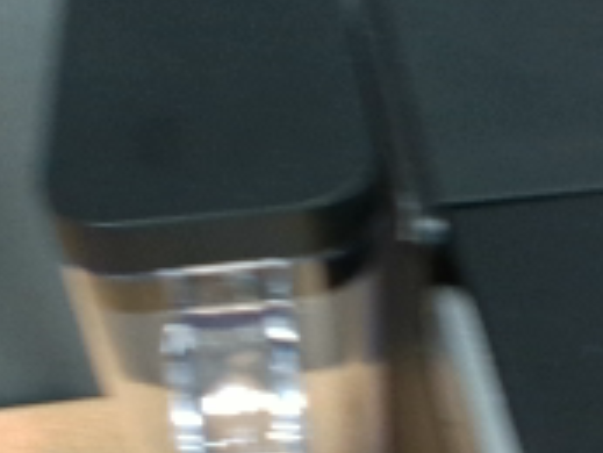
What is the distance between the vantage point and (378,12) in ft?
0.92

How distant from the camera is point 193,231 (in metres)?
0.23

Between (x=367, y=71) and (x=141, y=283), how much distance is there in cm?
7.7

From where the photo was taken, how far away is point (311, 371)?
26.2 cm

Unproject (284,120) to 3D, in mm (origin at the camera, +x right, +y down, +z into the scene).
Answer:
(-4, -24, 248)

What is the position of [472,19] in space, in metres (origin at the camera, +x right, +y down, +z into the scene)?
(0.043, -0.053, 0.275)

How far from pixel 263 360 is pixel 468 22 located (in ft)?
0.34

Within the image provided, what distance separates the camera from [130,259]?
0.763ft

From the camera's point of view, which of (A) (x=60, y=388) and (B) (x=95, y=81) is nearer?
(B) (x=95, y=81)

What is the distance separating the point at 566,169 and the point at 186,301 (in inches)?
3.49

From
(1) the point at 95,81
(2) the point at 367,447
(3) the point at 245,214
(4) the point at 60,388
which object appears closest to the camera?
(3) the point at 245,214

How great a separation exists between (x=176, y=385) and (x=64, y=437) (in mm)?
355

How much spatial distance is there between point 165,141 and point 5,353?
1.200ft

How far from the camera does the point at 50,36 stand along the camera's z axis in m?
0.47

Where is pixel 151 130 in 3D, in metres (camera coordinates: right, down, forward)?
(-0.035, -0.022, 0.248)

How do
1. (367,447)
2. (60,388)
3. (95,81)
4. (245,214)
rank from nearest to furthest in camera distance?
1. (245,214)
2. (95,81)
3. (367,447)
4. (60,388)

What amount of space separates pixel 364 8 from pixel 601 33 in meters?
0.06

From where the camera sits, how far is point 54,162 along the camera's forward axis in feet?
0.80

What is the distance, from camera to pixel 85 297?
248mm

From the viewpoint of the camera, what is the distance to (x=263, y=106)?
25.2cm

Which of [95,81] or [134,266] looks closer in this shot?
[134,266]

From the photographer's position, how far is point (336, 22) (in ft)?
0.91

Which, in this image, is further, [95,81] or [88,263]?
[95,81]
